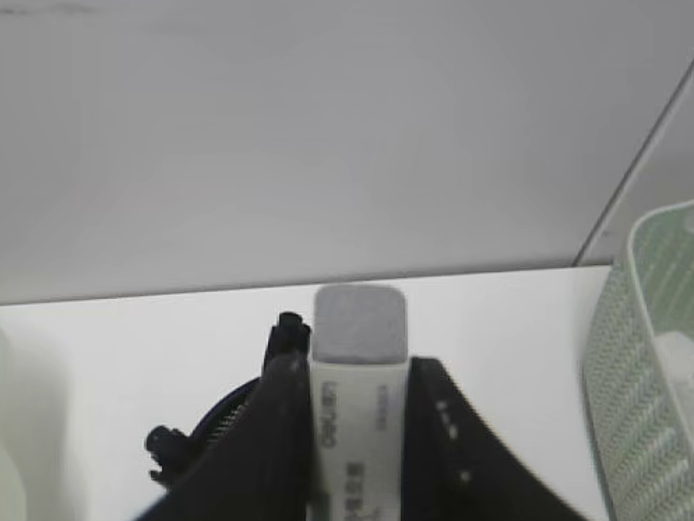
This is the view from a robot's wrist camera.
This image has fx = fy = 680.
<question>Is the eraser at 358,437 further back in the scene than the spot at pixel 517,323? Yes or no?</question>
<answer>No</answer>
<question>in the picture how much farther away the spot at pixel 609,155 is than the spot at pixel 495,514
A rough figure will do.</question>
<answer>24 centimeters</answer>
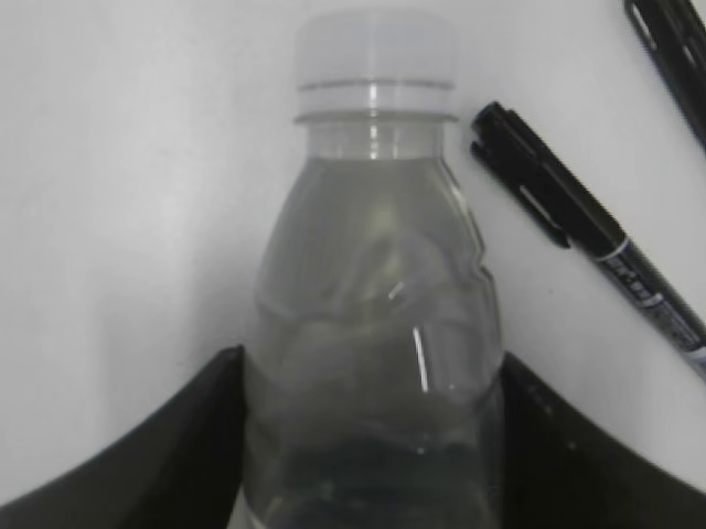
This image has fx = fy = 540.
<question>Is the spot at pixel 87,302 further back in the scene than the spot at pixel 651,486? Yes or no?</question>
<answer>Yes</answer>
